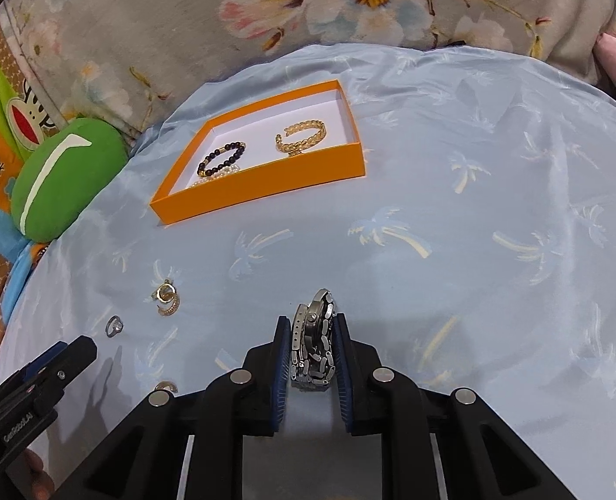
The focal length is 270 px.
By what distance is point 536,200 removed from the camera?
0.459 ft

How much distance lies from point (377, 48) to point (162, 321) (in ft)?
1.45

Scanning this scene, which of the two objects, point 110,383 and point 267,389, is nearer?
point 267,389

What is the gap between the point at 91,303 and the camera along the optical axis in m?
0.21

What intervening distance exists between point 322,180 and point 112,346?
0.22m

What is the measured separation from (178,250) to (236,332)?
4.35 inches

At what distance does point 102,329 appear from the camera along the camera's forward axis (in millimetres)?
179

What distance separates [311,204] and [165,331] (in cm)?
14.1

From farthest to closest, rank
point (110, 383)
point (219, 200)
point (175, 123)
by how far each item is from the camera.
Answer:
point (175, 123) > point (219, 200) > point (110, 383)

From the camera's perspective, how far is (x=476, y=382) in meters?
0.09

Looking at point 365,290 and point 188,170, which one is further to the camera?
point 188,170

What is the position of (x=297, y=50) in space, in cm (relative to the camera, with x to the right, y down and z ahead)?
(-1.9, -34.6, 37.4)

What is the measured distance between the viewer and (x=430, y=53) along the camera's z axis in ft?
1.04

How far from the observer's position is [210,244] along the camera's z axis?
0.21m

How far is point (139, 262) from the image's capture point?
0.23 m

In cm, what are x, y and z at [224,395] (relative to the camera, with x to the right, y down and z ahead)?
(-2.4, 4.1, 6.6)

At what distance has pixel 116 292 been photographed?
0.21 meters

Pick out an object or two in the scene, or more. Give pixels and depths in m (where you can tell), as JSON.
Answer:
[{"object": "black bead bracelet", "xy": [220, 157]}, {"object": "gold bracelet", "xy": [302, 136]}, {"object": "silver metal watch", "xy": [316, 339], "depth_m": 0.112}, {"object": "orange tray", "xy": [266, 180], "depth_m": 0.214}]
